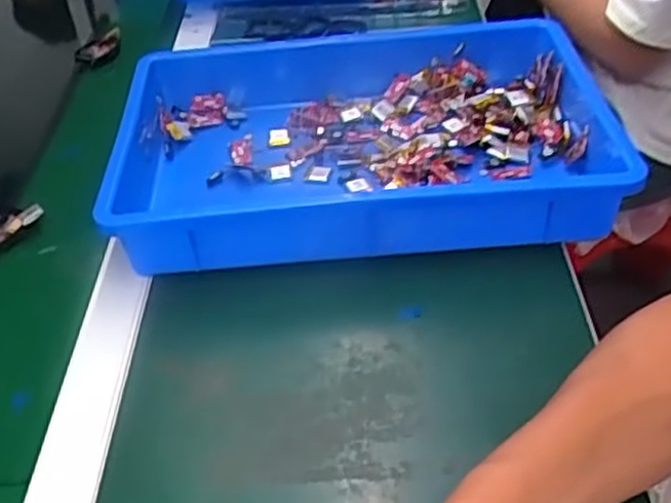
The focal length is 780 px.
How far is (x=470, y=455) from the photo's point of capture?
1.426ft

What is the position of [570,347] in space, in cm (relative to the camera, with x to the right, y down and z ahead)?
(14.7, 6.0, 49.0)

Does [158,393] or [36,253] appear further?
[36,253]

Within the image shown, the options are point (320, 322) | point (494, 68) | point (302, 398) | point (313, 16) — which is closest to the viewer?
point (302, 398)

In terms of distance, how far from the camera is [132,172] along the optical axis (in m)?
0.64

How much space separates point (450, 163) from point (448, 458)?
0.827 feet

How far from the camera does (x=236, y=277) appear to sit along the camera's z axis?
562 mm

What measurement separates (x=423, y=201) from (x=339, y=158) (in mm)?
147

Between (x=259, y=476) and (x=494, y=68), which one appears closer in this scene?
(x=259, y=476)

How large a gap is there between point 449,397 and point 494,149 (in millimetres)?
244

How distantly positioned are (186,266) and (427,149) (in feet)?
0.71

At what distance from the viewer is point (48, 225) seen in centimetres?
61.7

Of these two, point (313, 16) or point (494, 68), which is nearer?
point (494, 68)

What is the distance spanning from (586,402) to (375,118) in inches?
14.50

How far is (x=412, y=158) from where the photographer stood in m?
0.62

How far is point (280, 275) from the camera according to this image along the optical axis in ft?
1.85

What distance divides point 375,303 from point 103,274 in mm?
192

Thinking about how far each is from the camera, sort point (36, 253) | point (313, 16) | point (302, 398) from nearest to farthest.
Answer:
point (302, 398)
point (36, 253)
point (313, 16)

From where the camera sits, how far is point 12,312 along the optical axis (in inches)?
24.38

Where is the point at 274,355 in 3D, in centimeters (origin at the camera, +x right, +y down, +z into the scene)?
(-4.0, 6.9, 51.1)

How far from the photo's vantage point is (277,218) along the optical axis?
0.52 m

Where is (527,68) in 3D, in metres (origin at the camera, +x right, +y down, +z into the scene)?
(0.173, -0.164, 0.704)

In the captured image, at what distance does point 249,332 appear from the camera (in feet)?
1.74
